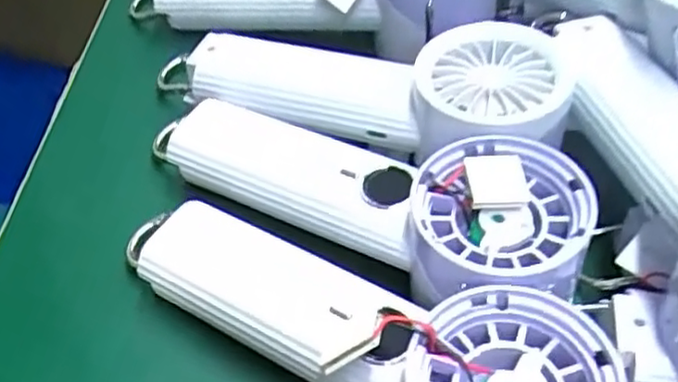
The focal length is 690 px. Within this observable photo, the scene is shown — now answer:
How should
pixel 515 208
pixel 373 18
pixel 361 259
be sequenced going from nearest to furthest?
pixel 515 208
pixel 361 259
pixel 373 18

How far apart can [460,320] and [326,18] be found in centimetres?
18.2

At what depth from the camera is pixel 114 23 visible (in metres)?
0.364

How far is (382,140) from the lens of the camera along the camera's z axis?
0.988 feet

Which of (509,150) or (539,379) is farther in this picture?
(509,150)

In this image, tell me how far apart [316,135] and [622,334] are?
14.3 cm

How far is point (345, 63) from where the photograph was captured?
12.95 inches

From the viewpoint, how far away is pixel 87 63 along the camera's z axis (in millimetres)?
341

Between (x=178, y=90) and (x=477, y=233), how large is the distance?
16.4cm

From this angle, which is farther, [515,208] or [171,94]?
[171,94]

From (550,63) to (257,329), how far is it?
161mm

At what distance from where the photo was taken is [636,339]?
0.250 meters

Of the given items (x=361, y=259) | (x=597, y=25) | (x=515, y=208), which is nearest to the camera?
(x=515, y=208)

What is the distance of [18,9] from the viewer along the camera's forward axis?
83.4 centimetres

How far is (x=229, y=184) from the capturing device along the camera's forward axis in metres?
0.294

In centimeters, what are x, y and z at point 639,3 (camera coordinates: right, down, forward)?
(12.9, -8.1, 29.8)

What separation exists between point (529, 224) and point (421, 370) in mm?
68

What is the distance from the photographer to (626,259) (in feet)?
0.893

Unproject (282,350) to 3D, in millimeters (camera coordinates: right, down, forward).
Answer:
(-20, 55, 242)

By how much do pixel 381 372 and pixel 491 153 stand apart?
0.301ft

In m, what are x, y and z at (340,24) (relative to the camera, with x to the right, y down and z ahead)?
(0.001, -0.085, 0.355)

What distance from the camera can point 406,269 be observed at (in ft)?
0.877

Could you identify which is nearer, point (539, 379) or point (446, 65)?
point (539, 379)
